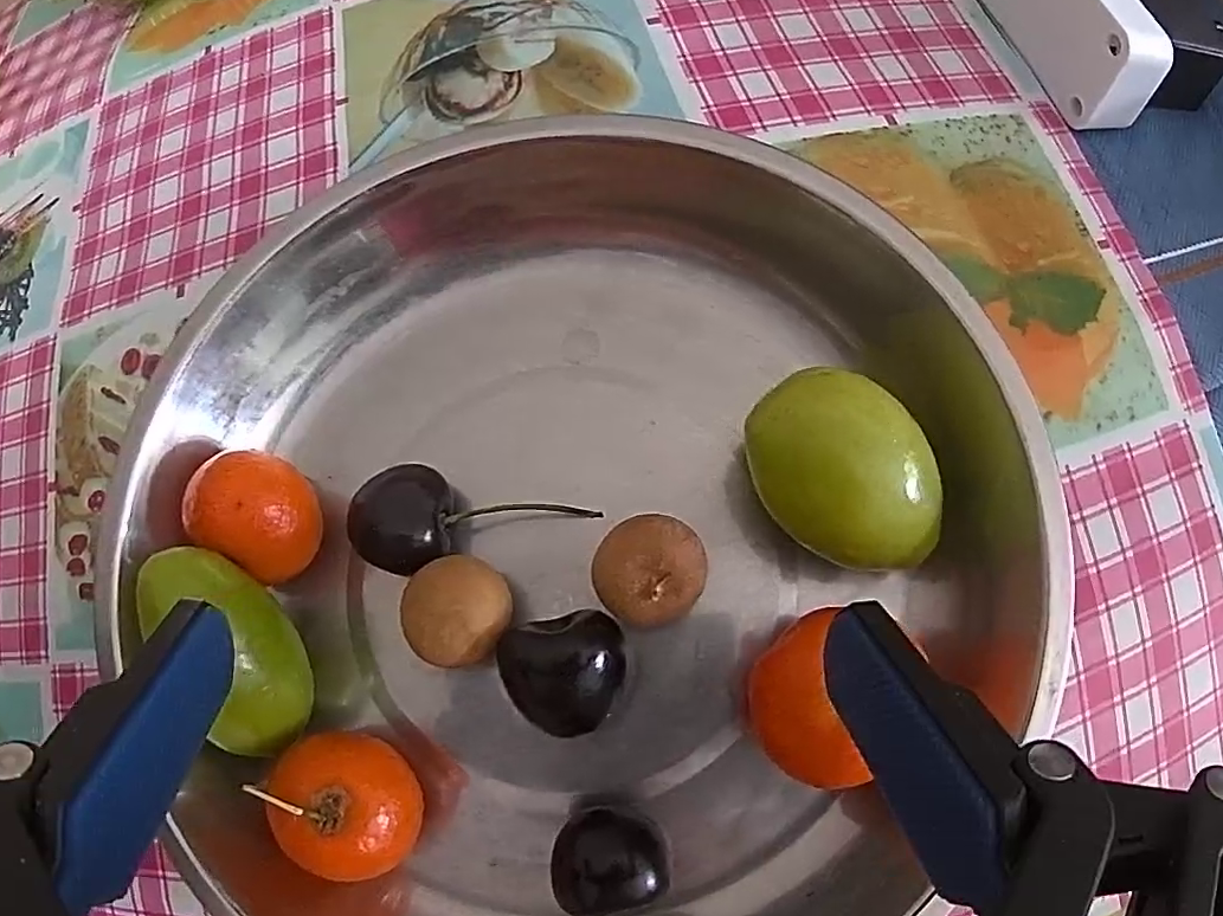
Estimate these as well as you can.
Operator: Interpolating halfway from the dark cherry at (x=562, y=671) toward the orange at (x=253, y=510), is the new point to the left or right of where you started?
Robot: Left
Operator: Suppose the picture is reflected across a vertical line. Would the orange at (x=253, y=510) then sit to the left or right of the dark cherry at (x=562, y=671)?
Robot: Right
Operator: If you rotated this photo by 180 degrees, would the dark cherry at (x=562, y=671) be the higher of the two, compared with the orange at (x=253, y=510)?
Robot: Yes
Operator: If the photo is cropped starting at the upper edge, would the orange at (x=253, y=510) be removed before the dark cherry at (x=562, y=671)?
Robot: Yes
